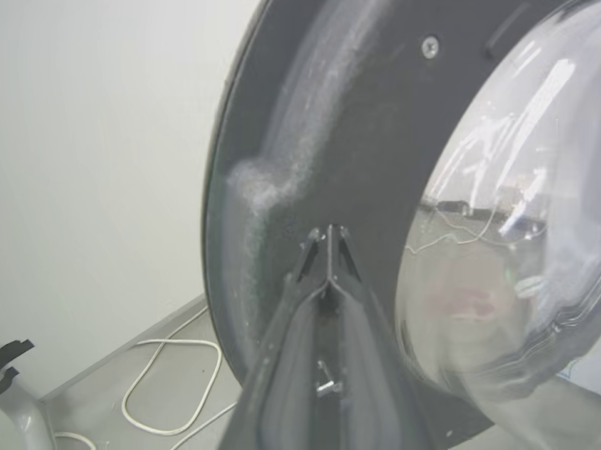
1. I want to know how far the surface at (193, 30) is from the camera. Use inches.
23.2
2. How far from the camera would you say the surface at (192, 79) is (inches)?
24.5
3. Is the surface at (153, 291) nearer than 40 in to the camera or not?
Yes.
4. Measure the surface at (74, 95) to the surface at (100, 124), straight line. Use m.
0.058
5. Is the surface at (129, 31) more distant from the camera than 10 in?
Yes.
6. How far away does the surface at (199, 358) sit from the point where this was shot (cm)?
80.0
